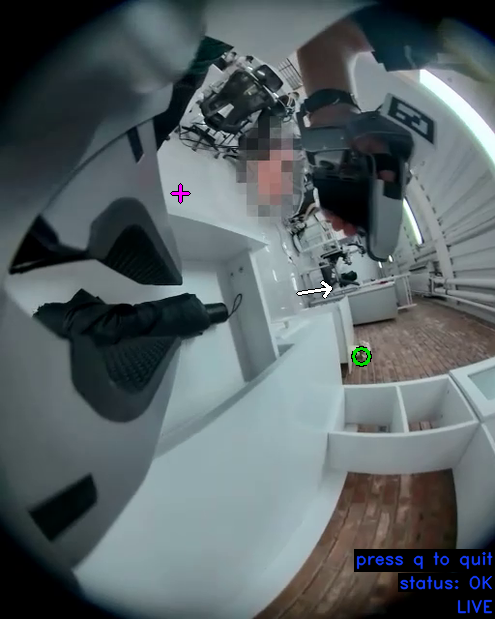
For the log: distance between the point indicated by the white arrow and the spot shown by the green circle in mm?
About 1453 millimeters
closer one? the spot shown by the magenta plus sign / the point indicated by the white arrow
The spot shown by the magenta plus sign
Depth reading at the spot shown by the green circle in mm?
About 1201 millimeters
